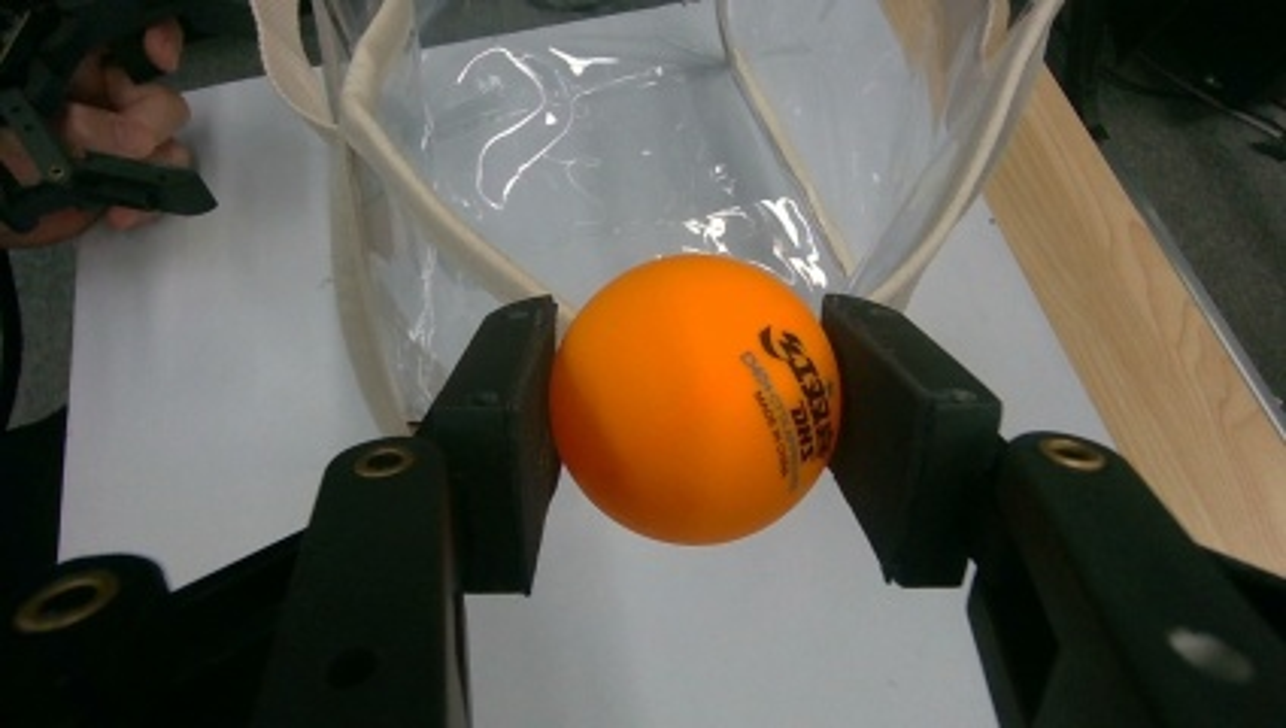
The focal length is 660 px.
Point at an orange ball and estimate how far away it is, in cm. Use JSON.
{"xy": [693, 386], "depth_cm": 8.5}
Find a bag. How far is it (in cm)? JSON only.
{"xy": [774, 131], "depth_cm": 38.6}
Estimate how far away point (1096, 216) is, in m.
0.397
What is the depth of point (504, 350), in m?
0.090
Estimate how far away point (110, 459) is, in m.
0.314
